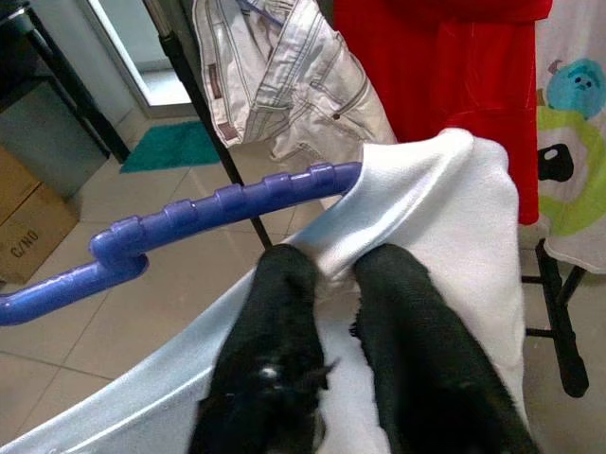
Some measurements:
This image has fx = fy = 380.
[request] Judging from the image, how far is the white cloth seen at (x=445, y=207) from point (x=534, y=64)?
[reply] approximately 380 mm
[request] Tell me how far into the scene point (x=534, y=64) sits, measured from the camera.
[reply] approximately 394 mm
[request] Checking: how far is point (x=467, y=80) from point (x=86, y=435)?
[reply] approximately 489 mm
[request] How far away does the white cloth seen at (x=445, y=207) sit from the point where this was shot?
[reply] approximately 112 mm
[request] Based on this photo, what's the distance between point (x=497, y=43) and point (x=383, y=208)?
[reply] approximately 412 mm
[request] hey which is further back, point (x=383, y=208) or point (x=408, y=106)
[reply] point (x=408, y=106)
